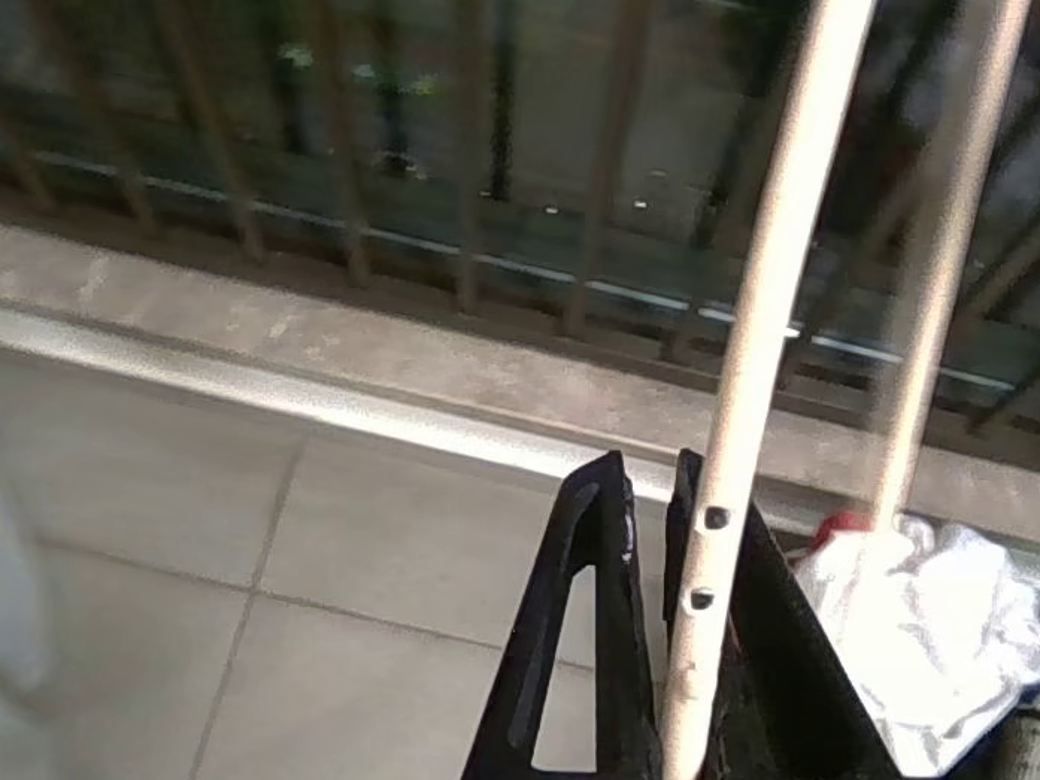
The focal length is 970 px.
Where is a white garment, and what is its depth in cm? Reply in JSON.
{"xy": [942, 645], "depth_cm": 97.6}
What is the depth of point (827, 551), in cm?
100.1
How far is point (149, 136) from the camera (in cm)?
102.3
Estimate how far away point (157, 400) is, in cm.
142.0
